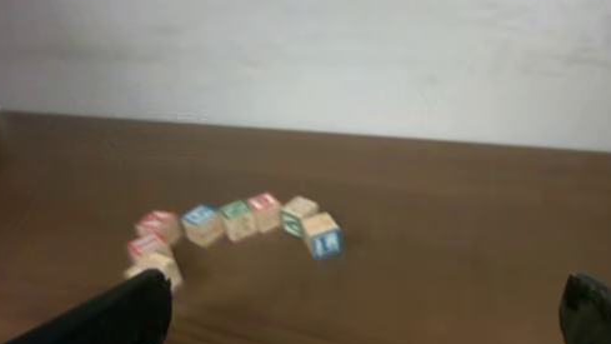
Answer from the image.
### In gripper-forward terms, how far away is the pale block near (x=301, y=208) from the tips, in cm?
31.2 centimeters.

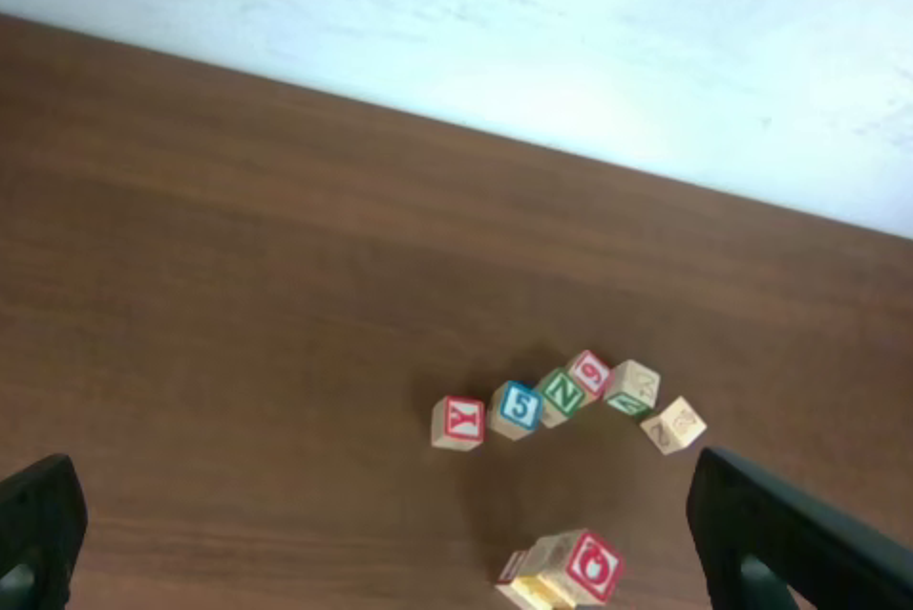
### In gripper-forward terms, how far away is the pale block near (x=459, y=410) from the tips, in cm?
28.5 centimeters.

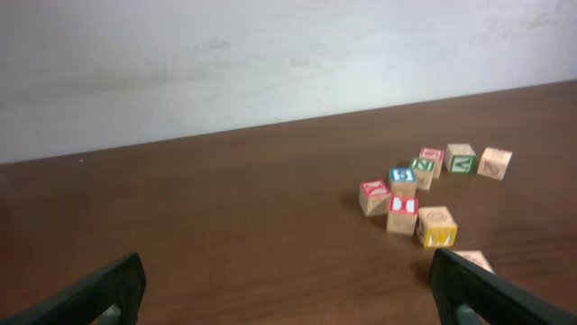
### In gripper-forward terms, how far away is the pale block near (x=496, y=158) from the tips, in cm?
28.6 centimeters.

